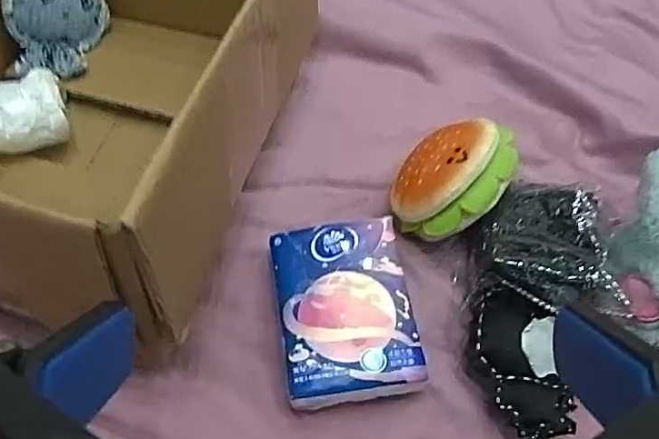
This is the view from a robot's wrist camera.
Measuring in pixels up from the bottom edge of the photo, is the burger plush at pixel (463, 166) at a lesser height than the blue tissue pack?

No

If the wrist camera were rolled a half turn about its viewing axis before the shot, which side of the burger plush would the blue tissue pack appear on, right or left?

Right

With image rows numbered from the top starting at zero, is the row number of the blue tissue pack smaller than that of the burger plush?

No

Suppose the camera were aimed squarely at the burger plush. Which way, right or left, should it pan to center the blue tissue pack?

Left

